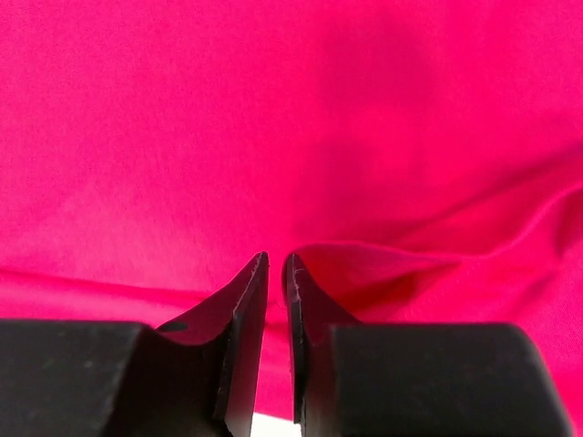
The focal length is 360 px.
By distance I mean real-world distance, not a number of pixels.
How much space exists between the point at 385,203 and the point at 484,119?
49 millimetres

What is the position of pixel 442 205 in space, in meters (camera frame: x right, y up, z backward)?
(0.063, 0.008, -0.149)

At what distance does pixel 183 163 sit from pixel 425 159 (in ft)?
0.36

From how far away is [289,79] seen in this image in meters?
0.14

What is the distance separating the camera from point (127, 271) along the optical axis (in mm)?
219

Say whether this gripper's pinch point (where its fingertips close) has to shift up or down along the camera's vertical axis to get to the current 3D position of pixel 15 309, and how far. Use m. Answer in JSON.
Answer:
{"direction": "down", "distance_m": 0.048}

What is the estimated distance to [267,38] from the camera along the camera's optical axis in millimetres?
139

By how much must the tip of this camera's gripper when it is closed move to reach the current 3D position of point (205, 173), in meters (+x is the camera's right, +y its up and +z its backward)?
(-0.036, 0.041, -0.024)

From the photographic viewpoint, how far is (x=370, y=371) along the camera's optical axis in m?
0.03

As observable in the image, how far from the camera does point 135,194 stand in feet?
0.62

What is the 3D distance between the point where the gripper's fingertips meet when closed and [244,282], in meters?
0.04

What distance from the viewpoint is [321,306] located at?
0.294ft

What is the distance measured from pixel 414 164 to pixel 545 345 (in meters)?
0.11

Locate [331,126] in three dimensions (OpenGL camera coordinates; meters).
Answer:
(0.016, 0.040, -0.147)

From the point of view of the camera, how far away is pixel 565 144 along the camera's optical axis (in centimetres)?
12.7

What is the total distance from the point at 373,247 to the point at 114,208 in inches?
5.62

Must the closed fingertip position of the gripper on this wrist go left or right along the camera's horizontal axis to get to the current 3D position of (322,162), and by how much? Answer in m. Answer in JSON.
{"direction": "right", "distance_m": 0.020}

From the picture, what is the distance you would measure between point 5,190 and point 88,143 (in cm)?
7.9

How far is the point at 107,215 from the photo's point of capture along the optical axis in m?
0.20

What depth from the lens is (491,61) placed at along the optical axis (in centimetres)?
12.3

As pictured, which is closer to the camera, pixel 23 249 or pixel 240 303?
pixel 240 303

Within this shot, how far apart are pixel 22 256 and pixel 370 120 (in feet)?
0.80

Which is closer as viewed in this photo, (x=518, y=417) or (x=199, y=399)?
(x=518, y=417)

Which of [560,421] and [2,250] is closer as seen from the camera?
[560,421]

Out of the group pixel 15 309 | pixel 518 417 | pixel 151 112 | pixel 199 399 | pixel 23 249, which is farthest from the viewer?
pixel 15 309

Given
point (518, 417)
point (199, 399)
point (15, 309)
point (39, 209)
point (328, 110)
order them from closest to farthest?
point (518, 417), point (199, 399), point (328, 110), point (39, 209), point (15, 309)

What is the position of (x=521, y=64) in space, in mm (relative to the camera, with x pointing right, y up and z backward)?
(79, 55, -121)
